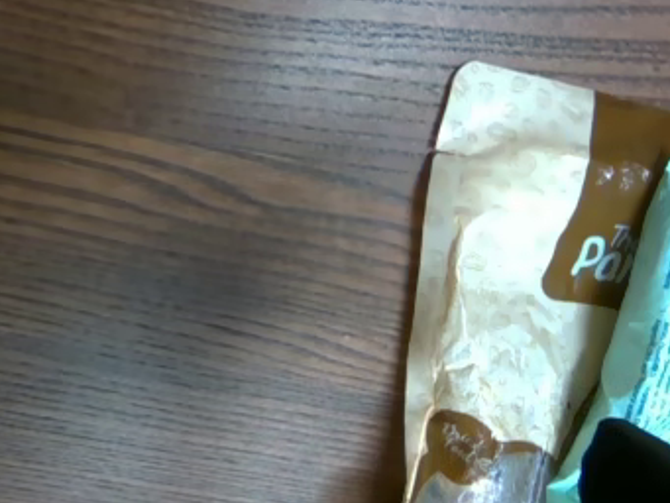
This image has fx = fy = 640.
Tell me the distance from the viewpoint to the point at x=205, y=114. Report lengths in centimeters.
I'd estimate 18.3 centimeters.

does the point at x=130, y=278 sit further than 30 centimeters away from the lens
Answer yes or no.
no

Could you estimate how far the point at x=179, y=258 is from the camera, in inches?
The camera is 7.7 inches from the point at x=179, y=258.

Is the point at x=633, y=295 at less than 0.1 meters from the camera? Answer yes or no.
no

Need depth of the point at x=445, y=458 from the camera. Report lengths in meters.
That's 0.205 meters.

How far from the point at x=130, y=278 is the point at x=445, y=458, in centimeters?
Close to 11.3 centimeters.

